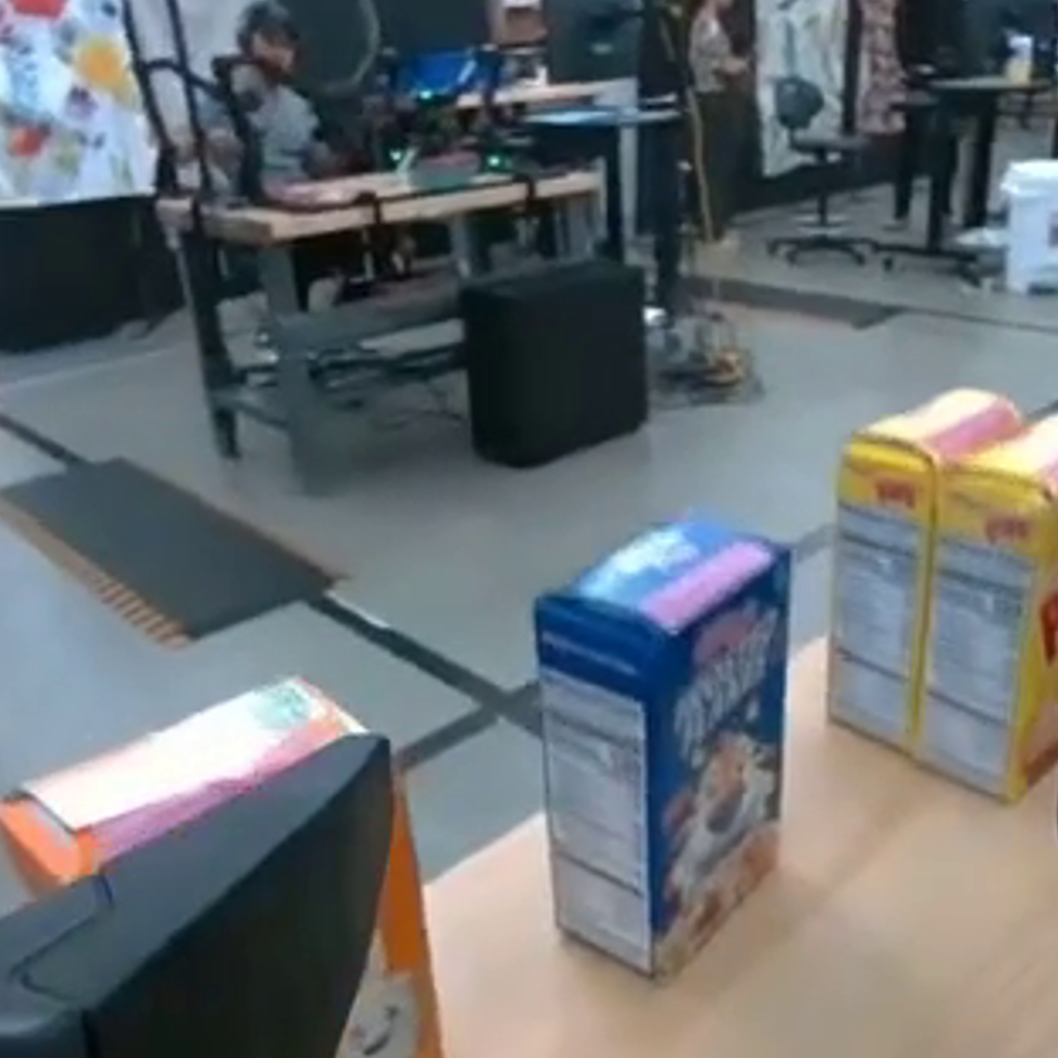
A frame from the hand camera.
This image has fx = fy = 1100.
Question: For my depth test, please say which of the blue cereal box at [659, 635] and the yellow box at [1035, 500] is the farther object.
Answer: the yellow box

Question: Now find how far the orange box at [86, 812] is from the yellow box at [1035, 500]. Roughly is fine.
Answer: 0.29 metres

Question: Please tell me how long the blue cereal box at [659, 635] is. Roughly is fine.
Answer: 0.13 metres

